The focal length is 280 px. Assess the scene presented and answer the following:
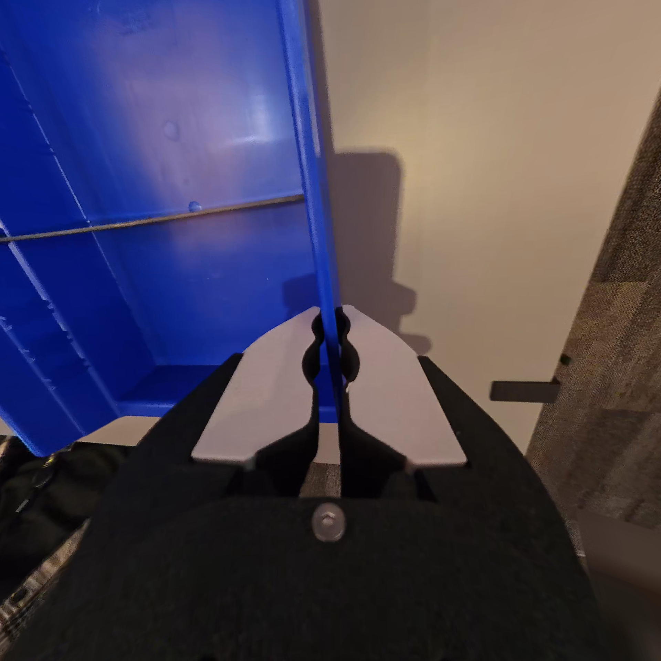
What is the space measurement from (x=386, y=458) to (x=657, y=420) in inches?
61.44

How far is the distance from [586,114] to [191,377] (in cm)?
30.0

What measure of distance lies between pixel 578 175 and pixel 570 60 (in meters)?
0.052

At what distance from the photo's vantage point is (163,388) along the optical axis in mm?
225

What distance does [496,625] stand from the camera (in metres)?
0.039

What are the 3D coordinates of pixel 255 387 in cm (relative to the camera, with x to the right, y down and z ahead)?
(-2.2, 1.7, 8.2)

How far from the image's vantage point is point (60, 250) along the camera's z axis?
18.9cm

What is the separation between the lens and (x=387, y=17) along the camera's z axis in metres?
0.134

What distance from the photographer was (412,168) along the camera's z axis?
161mm

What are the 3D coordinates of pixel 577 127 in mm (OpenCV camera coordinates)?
(126, -103, 141)

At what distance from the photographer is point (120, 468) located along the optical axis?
0.199 feet

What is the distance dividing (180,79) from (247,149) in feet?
0.157

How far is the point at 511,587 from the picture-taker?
42 millimetres

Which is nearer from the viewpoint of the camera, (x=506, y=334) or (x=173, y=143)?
(x=173, y=143)

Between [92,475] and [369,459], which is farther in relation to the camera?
[92,475]

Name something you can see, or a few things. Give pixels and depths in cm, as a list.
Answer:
- thin divider (150, 221): 18.0 cm
- dark bracket (522, 391): 21.7 cm
- white table (483, 179): 15.7 cm

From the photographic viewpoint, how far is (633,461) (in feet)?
3.709

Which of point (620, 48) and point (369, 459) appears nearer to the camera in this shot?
point (369, 459)
